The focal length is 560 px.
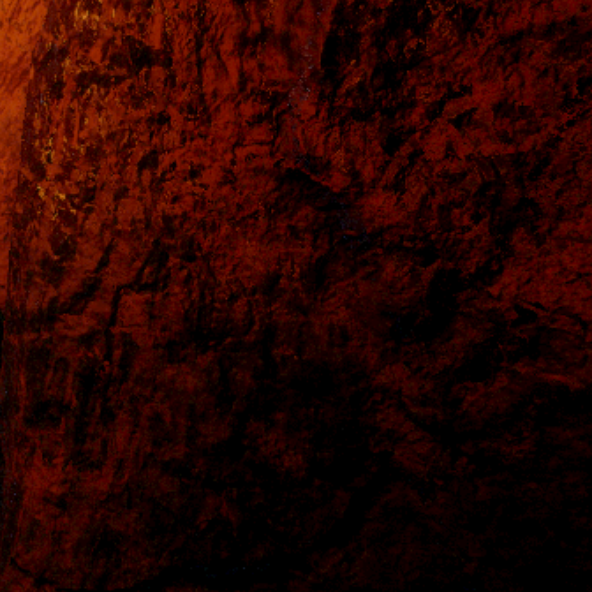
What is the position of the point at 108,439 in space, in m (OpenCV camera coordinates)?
(-0.61, 0.45, 1.83)

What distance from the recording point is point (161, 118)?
153cm

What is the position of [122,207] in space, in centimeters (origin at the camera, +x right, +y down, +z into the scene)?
(-53, -27, 165)

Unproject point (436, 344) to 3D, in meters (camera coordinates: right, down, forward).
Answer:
(0.31, 0.10, 1.38)

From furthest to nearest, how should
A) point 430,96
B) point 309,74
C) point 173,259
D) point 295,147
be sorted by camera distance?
1. point 173,259
2. point 295,147
3. point 309,74
4. point 430,96

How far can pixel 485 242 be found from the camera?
1.25 m

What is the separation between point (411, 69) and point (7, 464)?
229cm

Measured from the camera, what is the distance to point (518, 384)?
1.31 metres

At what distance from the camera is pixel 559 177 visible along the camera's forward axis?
3.70 feet

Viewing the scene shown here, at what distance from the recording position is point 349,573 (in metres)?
1.73

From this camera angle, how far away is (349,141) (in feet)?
4.33

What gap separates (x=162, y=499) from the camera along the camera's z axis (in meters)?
1.85

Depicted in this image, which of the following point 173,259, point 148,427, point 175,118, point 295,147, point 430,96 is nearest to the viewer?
point 430,96

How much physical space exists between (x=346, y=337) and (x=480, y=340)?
1.03ft

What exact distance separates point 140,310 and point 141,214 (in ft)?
0.98

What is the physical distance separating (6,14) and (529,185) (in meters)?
1.87

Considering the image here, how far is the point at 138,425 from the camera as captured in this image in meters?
1.80

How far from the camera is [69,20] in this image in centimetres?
161

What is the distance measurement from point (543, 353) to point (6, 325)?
1829mm

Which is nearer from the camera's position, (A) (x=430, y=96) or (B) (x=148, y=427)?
(A) (x=430, y=96)

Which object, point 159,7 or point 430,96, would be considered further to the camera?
point 159,7

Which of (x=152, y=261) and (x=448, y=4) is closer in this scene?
(x=448, y=4)

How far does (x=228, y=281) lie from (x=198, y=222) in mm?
187
